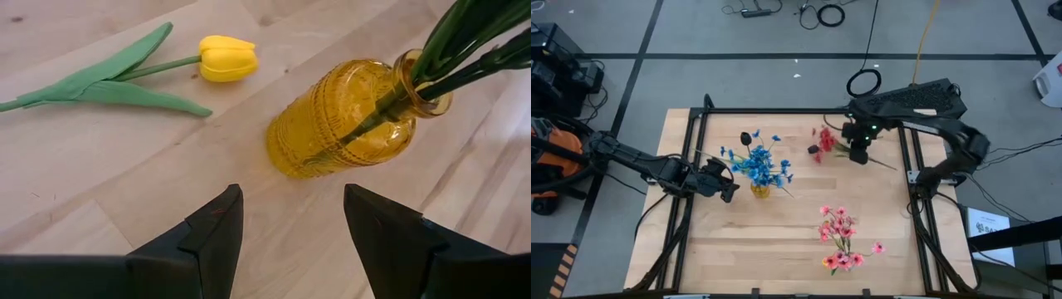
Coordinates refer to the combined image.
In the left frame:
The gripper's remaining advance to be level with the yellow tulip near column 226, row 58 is 0.11 metres.
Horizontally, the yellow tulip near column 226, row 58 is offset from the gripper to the left.
